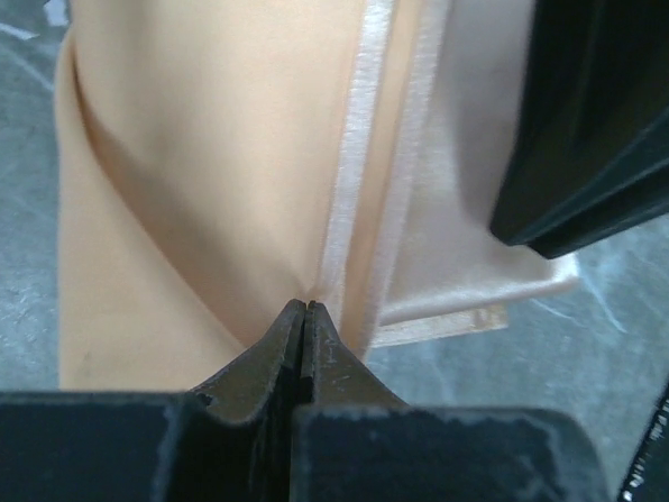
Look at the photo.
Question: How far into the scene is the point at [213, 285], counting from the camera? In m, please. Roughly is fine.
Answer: Looks like 0.15 m.

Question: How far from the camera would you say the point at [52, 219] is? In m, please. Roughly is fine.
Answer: The point at [52, 219] sits about 0.15 m away.

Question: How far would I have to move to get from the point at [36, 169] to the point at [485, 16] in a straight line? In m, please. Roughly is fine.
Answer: Around 0.15 m, point to point.

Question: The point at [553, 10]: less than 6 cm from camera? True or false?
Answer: false

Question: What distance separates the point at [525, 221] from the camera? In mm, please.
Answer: Somewhere near 138 mm.

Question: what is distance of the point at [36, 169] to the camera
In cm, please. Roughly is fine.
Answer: 15 cm, roughly.

